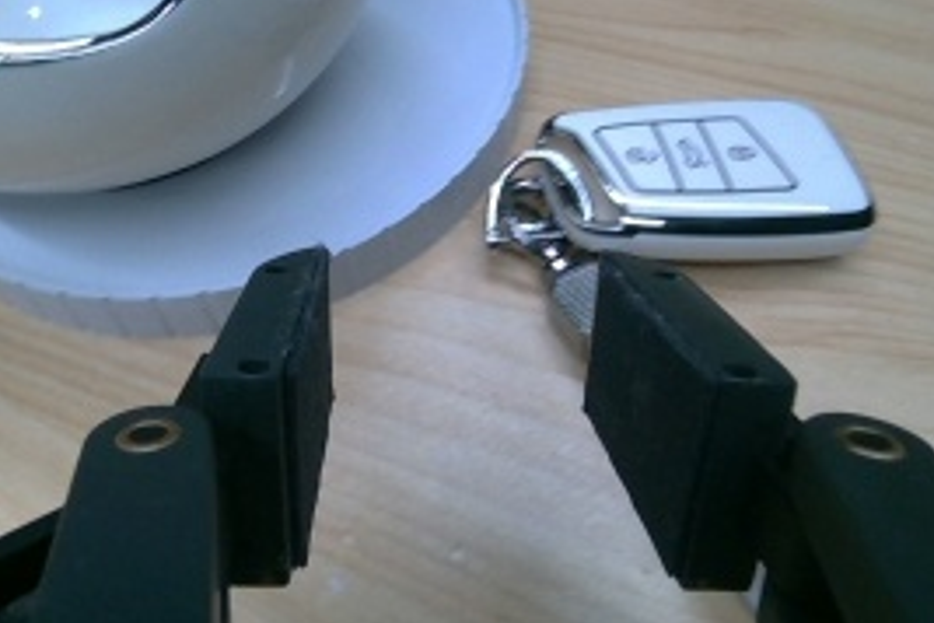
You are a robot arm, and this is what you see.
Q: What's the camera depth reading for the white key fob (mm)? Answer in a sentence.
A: The camera is 158 mm from the white key fob.
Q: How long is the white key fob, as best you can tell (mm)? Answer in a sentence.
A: It measures roughly 75 mm.
